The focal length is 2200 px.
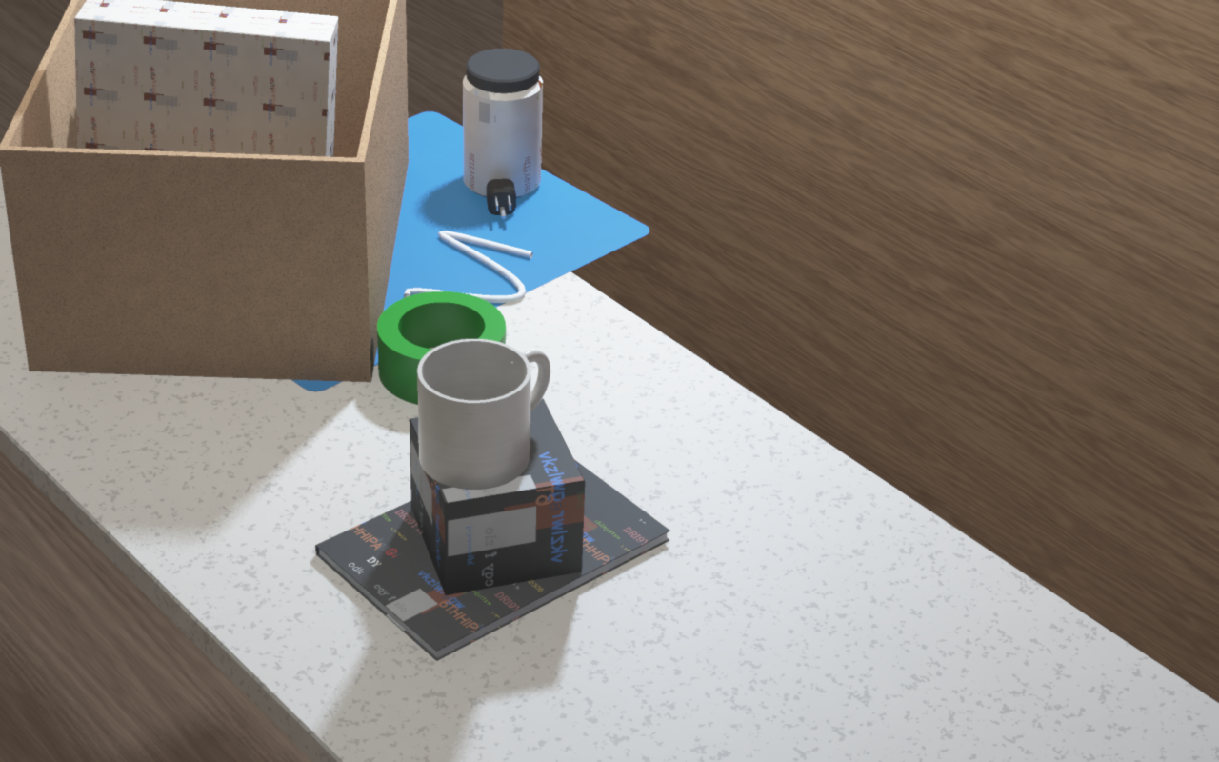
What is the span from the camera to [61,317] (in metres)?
1.897

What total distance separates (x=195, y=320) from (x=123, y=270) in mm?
75

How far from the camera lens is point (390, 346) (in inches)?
74.58

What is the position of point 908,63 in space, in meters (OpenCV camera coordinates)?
(0.290, -0.308, 2.136)

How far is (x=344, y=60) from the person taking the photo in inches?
86.23

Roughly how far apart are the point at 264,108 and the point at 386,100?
5.08 inches

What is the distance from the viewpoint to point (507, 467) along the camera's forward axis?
1.646 m

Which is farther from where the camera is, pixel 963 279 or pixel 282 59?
pixel 963 279

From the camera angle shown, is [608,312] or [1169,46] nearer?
[1169,46]

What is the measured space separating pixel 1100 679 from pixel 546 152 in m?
1.222

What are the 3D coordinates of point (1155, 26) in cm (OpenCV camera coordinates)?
(46.9, -30.4, 188.8)

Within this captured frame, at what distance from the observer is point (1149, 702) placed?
1.627 meters

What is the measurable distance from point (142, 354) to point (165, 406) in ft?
0.186

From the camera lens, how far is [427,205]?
2190 millimetres

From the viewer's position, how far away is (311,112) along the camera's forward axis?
1905 mm

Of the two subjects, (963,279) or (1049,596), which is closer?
(1049,596)

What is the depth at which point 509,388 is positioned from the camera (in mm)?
1682

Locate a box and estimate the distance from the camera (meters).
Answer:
(204, 78), 1.891 meters
